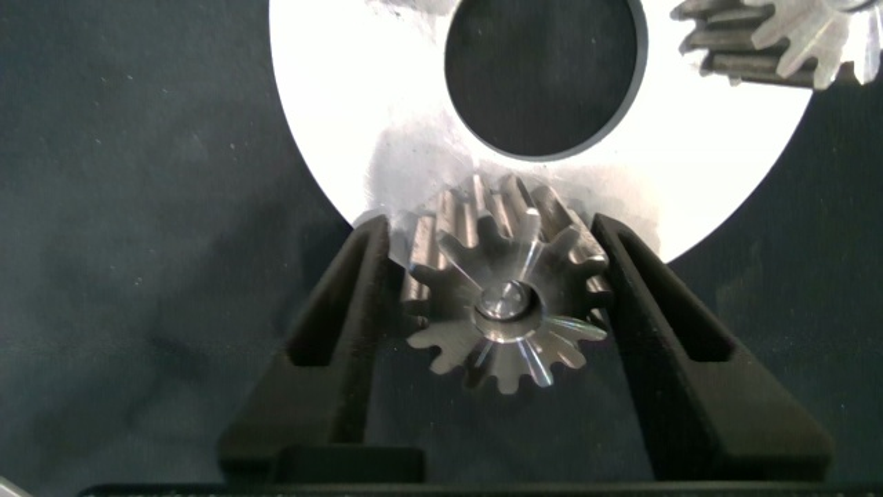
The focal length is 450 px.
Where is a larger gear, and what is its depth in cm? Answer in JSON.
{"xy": [507, 289], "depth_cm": 10.6}
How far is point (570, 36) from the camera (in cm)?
11.3
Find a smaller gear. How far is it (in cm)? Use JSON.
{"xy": [782, 42], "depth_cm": 8.6}
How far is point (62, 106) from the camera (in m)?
0.12
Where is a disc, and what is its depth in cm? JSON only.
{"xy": [676, 163], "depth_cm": 12.0}
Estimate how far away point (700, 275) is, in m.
0.14
